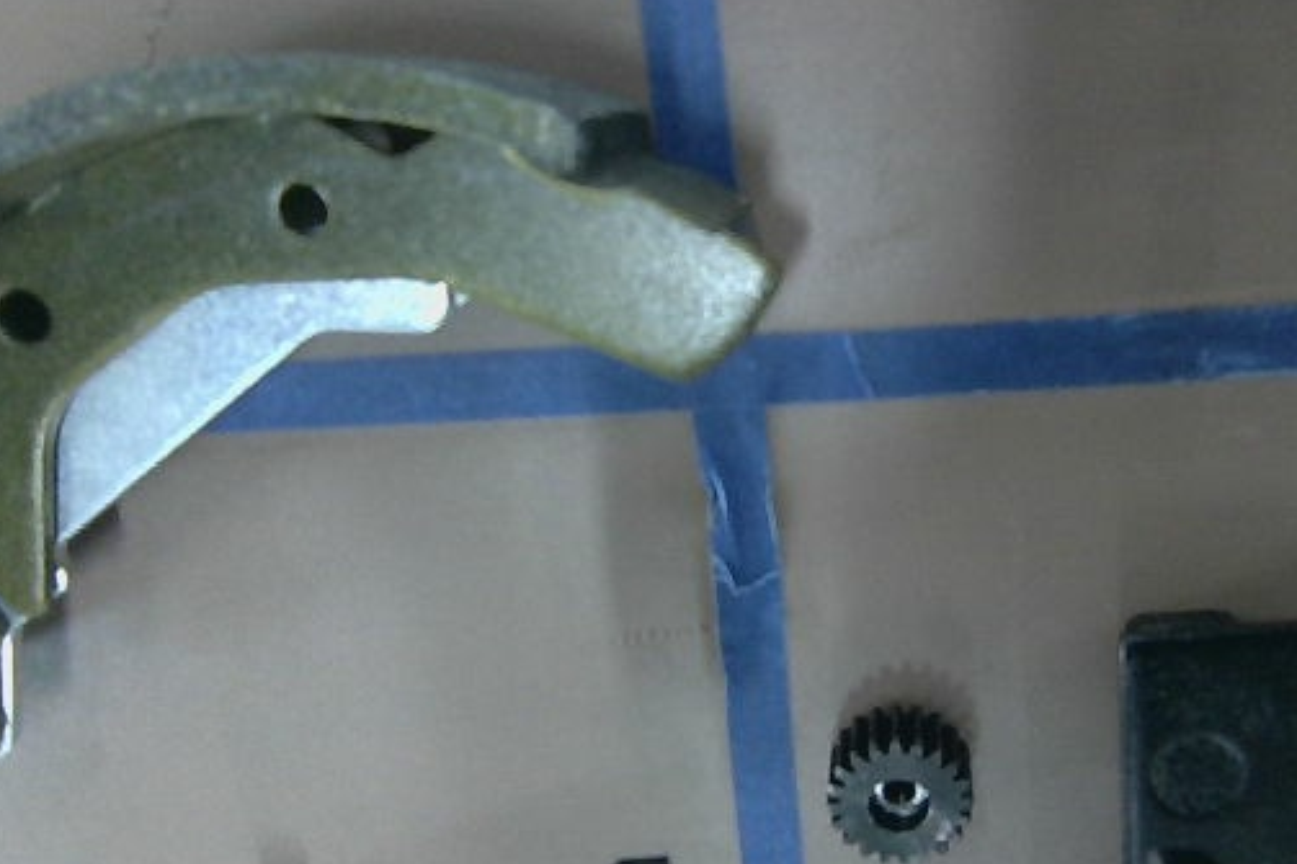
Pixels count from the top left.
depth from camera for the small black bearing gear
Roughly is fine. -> 7 inches
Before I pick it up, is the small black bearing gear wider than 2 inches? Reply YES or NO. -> NO
